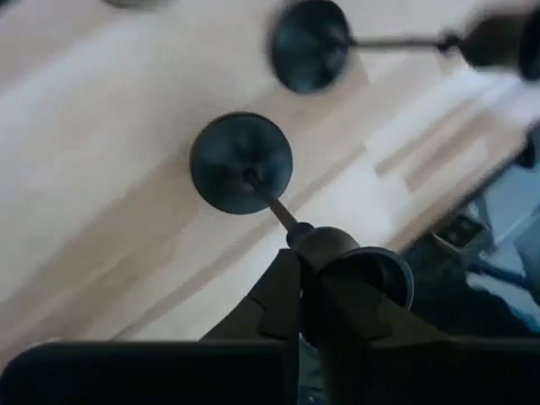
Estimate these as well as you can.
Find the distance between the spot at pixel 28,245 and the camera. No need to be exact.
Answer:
24 centimetres.
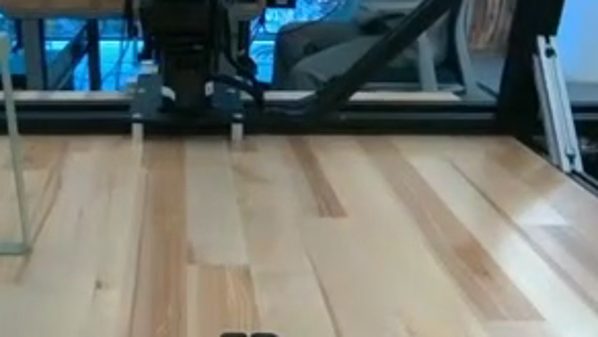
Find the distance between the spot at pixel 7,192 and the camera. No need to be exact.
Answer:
55 centimetres.
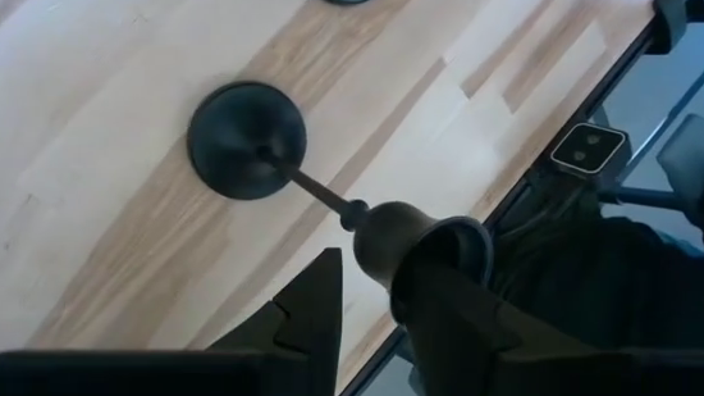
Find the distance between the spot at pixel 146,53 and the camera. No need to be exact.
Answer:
20 centimetres.
